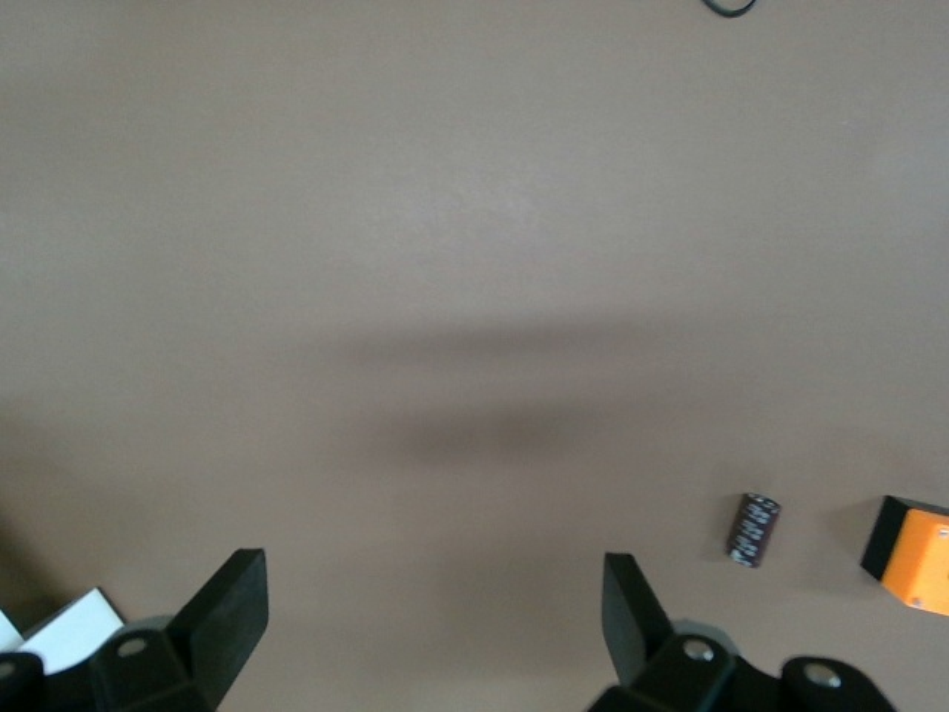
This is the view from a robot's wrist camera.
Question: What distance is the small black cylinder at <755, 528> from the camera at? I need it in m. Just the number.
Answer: 0.519

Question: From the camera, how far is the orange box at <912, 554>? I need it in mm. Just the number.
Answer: 495

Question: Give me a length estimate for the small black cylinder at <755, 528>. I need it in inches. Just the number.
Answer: 2.6

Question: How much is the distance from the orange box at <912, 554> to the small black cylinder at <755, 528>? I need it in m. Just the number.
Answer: 0.129

